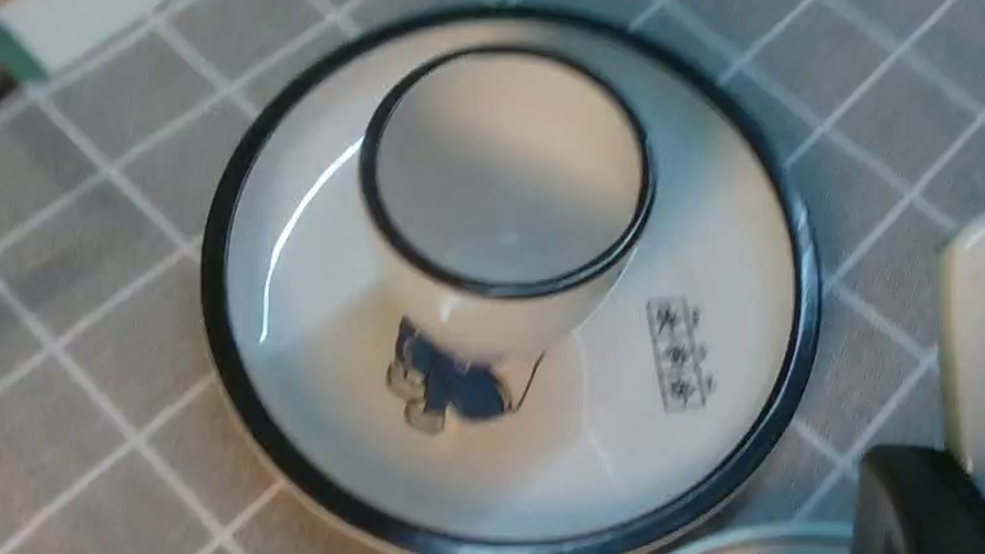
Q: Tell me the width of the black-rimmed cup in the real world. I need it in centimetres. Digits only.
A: 7.4
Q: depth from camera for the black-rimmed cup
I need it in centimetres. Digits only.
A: 31.2
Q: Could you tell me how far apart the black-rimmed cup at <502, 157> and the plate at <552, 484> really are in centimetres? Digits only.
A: 9.8
